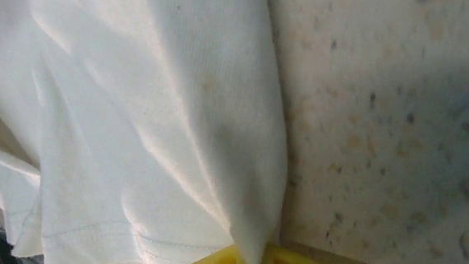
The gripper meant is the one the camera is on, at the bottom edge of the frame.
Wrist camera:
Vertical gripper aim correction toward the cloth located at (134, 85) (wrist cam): up
